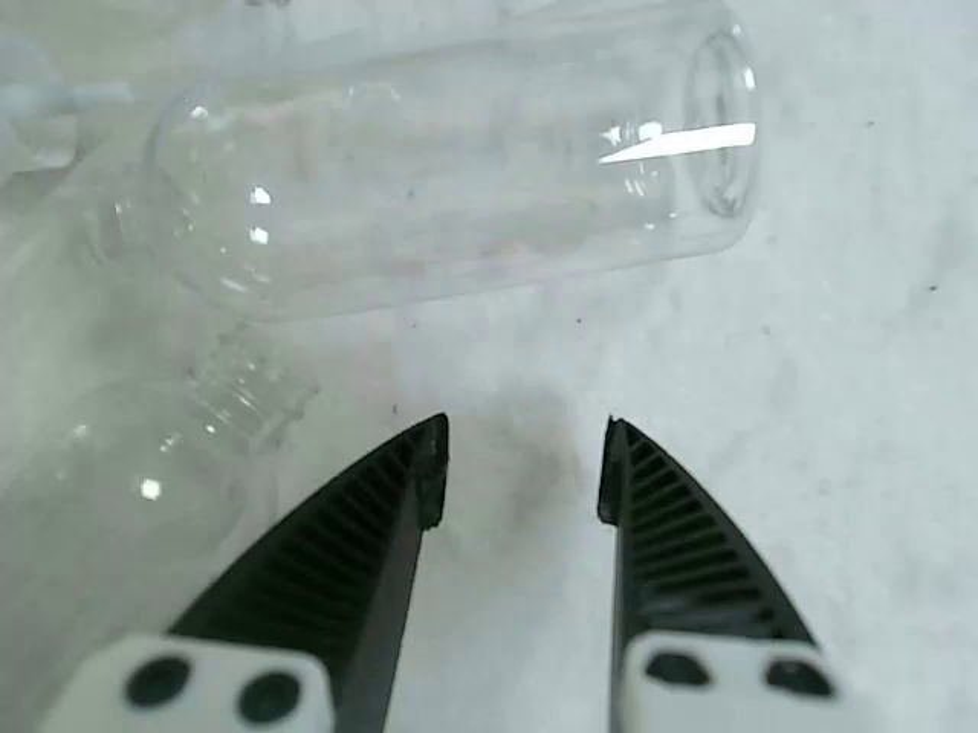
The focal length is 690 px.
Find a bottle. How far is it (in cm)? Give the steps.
Position in the image: (566, 144)
Opposite edges: (119, 211), (757, 113)
Apparent size = √((757 − 119)² + (211 − 113)²) = 645 px
Real size ≈ 13.6 cm
Depth = focal length × real size ÷ apparent size = 690 × 13.6 ÷ 645 = 14.5 cm
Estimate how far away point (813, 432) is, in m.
0.145
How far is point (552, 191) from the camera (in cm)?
14.6
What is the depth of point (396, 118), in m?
0.147
